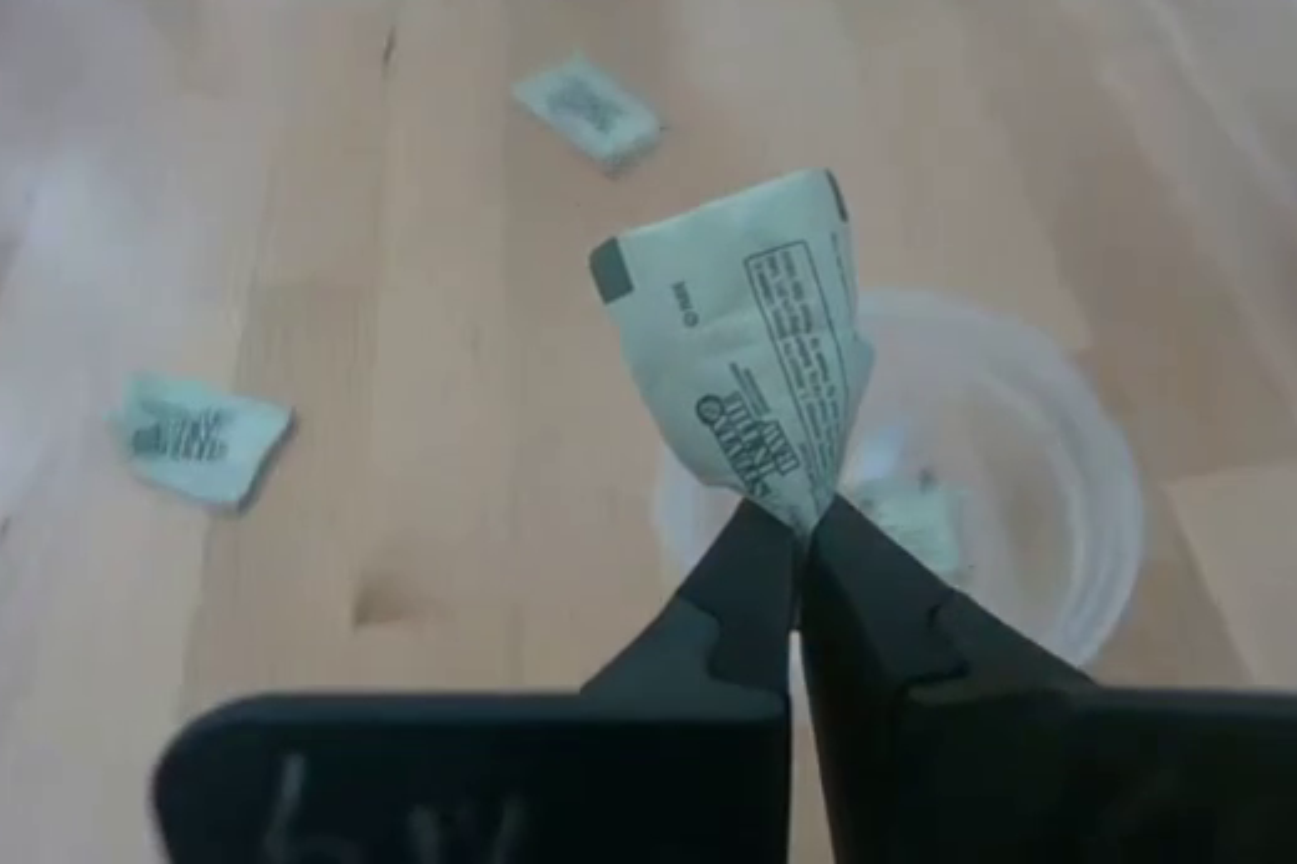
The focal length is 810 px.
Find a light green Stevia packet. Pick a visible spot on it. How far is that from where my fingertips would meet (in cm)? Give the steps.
Where the fingertips would meet: pixel (777, 554), depth: about 10.9 cm
Light green Stevia packet: pixel (197, 432), depth: about 25.5 cm
Ahead = object depth - fingertip depth = 25.5 - 10.9 = 14.6 cm
Right of the fingertips: about -17.0 cm
Down from the fingertips: about -1.4 cm
Total distance = sqrt(ahead^2 + right^2 + down^2) = sqrt(14.6^2 + (-17.0)^2 + (-1.4)^2) = 22.5 cm
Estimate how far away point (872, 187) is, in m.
0.295
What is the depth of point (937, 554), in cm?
22.2
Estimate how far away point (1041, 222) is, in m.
0.283
